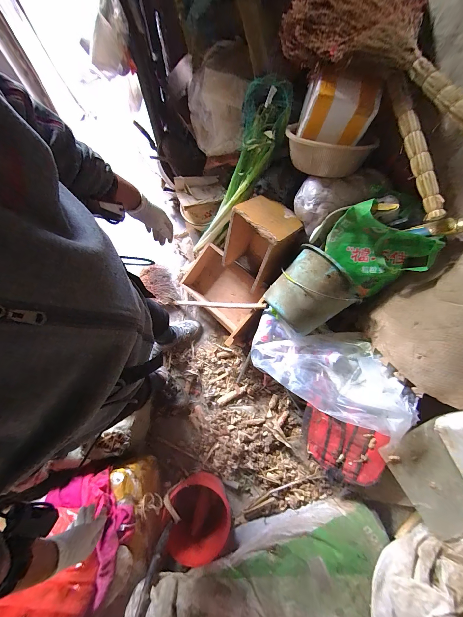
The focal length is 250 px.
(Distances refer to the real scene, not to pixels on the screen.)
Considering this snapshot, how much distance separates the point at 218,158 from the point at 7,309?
1289 mm

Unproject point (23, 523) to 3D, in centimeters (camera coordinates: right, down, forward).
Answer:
(-31.2, 32.4, 37.1)

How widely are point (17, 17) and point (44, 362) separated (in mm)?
2147

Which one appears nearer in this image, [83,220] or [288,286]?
[83,220]

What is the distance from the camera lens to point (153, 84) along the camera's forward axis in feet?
5.41

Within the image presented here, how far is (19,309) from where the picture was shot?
158mm

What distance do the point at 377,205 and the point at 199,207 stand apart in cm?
88.4

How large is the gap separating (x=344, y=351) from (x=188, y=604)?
35.42 inches

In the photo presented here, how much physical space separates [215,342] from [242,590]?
891mm

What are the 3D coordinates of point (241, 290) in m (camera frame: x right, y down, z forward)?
(0.052, -0.096, 1.319)

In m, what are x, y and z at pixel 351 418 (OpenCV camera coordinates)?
(0.358, 0.331, 0.739)

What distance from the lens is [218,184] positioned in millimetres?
1324

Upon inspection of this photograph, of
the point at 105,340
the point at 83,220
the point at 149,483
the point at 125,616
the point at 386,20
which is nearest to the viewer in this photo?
the point at 105,340

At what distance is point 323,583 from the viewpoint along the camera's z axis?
25.05 inches

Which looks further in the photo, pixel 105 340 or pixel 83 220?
pixel 83 220

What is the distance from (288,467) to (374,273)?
0.91m

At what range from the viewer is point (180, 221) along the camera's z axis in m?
1.56

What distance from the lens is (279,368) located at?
2.892 ft

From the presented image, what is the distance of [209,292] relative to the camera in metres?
1.40

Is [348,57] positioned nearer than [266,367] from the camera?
Yes

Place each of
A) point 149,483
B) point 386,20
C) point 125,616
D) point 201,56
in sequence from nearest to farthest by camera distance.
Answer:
point 386,20
point 125,616
point 149,483
point 201,56

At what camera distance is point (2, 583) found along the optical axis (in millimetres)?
329

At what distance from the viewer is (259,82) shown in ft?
2.69
